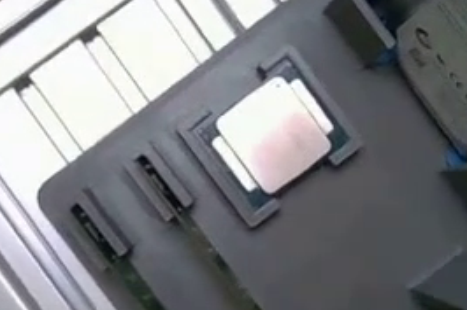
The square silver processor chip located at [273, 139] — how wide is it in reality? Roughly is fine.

5 centimetres.

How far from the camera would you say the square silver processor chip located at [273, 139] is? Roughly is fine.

31 centimetres.

